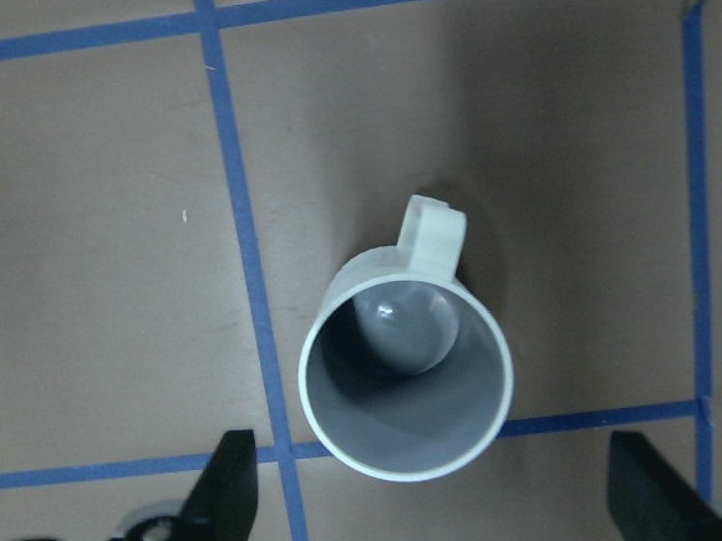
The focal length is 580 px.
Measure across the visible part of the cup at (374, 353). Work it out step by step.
Real size ~ 7.6 cm
Edge pixels: (298, 379), (491, 315)
Apparent size = sqrt((491 - 298)**2 + (379 - 315)**2) = 203 px
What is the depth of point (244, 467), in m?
0.13
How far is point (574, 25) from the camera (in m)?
0.28
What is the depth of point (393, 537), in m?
0.35
